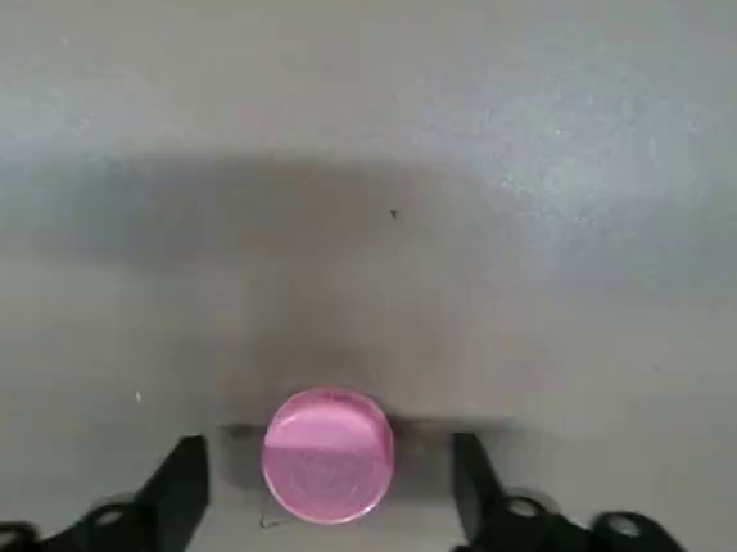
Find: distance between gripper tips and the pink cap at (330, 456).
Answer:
12 mm
